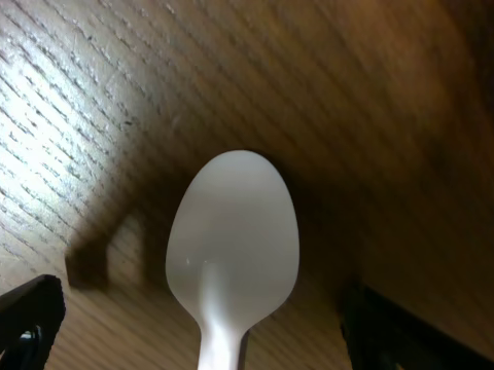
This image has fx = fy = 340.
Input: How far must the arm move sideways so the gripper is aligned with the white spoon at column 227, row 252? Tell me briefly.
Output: Roughly 0.7 centimeters right.
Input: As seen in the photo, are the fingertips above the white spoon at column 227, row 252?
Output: No.
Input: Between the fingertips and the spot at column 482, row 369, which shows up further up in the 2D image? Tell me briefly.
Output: In the 2D image, the fingertips appear further up.
